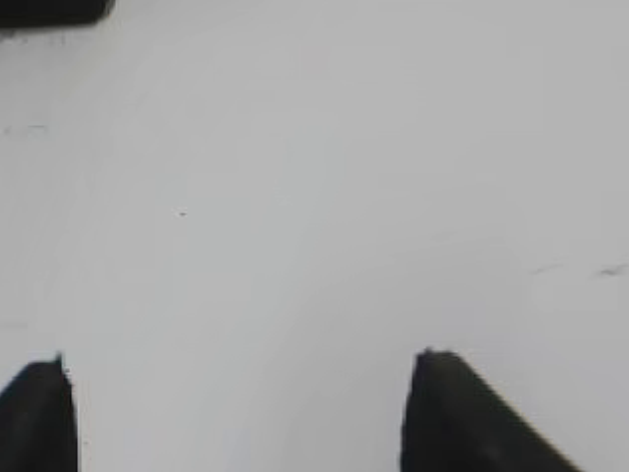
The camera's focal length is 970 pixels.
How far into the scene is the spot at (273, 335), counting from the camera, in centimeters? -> 37.5cm
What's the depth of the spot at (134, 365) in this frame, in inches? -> 14.3in
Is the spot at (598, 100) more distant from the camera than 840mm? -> no
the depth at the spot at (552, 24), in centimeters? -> 47.6cm
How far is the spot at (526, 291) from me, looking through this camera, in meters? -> 0.392m
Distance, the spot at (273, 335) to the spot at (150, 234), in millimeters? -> 69mm
